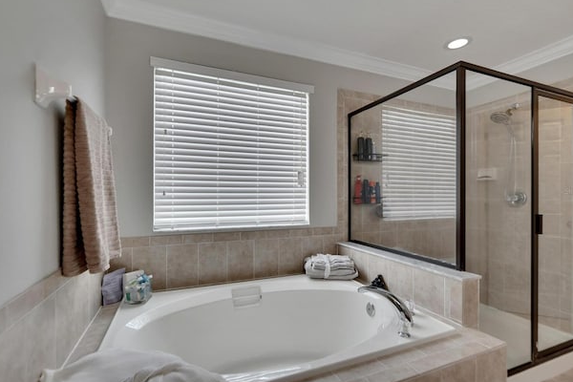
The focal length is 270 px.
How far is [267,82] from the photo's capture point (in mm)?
2098

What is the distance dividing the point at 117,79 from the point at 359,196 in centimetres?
198

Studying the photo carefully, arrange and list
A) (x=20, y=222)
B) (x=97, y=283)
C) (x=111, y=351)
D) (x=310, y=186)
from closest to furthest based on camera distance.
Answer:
(x=20, y=222) → (x=111, y=351) → (x=97, y=283) → (x=310, y=186)

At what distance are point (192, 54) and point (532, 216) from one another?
2566mm

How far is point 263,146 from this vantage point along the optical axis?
2101mm

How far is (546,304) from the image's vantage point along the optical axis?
1.76 metres

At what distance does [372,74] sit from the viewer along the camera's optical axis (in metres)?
2.47

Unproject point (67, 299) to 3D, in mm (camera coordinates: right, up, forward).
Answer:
(-870, -431, 1092)

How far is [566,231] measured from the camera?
1.90 m

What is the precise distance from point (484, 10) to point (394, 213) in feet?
4.99

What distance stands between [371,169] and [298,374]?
1.71m

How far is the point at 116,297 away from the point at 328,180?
170cm

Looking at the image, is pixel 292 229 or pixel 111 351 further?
pixel 292 229

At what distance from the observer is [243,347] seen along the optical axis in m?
1.73

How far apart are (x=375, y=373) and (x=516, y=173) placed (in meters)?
1.76

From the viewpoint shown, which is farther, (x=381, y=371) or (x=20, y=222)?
(x=381, y=371)

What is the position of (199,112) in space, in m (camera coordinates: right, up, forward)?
(-0.62, 0.56, 1.93)

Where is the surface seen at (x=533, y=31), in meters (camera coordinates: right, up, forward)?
(1.85, 1.19, 1.96)

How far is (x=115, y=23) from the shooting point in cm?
175

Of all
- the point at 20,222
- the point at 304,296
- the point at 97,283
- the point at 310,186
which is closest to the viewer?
the point at 20,222

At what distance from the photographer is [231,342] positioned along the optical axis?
1.71 metres

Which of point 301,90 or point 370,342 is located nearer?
point 370,342

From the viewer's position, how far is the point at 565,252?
1905 millimetres
